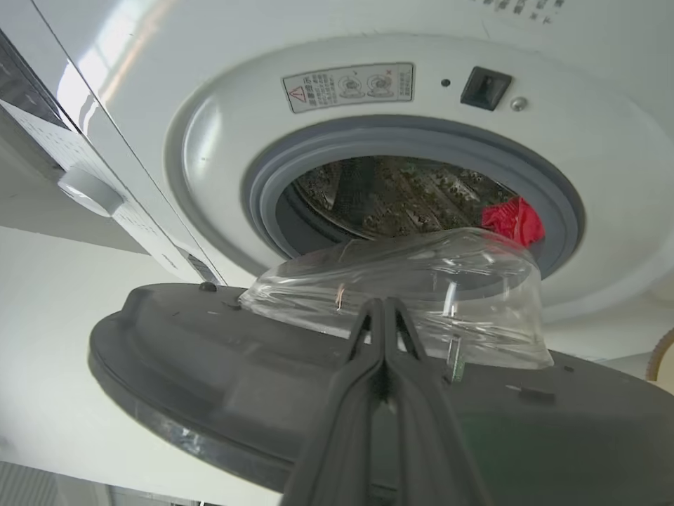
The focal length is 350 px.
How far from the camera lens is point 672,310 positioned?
326mm

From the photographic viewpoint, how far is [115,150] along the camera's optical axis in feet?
1.001

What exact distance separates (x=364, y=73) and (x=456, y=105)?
5.8 cm

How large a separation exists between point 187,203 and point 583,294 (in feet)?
1.398

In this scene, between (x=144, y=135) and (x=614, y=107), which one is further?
(x=144, y=135)

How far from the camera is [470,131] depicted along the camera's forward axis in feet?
0.717

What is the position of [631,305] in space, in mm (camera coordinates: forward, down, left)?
(343, 56, -325)

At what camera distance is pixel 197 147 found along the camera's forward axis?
0.283 metres

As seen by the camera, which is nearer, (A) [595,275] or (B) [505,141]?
(B) [505,141]

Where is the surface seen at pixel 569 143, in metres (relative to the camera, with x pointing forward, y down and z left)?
(0.208, -0.070, -0.146)

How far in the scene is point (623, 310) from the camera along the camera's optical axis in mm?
356

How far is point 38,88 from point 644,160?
417mm

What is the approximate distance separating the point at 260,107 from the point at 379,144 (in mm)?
82

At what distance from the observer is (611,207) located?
24.4 cm

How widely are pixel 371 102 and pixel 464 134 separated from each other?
6.3 centimetres

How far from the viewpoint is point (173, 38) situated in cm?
19.8

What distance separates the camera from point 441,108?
21.1 cm

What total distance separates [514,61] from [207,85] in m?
0.175

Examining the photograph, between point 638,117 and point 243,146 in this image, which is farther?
point 243,146

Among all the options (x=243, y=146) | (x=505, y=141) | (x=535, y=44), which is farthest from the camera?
(x=243, y=146)

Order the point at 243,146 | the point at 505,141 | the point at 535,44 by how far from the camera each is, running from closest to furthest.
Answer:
the point at 535,44
the point at 505,141
the point at 243,146

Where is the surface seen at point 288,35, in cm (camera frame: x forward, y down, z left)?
(18.1, -10.8, 2.4)

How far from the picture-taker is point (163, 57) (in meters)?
0.211
